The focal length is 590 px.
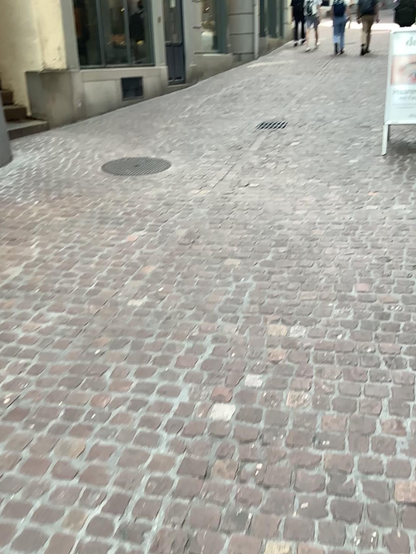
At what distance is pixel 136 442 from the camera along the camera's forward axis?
223 cm

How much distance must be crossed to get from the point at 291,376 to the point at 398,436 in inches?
21.5

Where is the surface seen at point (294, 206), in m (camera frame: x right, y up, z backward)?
(0.68, 0.55, -4.61)

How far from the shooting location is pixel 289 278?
11.3ft

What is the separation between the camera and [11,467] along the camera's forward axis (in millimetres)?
2153

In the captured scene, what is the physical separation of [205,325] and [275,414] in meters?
0.79

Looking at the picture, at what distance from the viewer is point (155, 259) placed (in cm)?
383

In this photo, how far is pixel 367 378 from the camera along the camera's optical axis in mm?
2484

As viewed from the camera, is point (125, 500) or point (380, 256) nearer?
point (125, 500)

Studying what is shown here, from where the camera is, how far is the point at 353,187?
16.2ft

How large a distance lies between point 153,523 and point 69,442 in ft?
1.80

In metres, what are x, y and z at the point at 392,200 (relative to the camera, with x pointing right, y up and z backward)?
(1.41, 0.58, -4.53)

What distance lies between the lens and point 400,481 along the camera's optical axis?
1.95m

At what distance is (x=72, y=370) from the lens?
2.71m

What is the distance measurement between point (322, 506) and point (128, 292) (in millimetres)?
1854

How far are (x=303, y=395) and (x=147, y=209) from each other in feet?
8.86

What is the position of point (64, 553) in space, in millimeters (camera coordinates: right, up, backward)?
(-429, -827, -1778)

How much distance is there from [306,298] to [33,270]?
1.75m

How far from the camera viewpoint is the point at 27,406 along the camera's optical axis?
2.49m
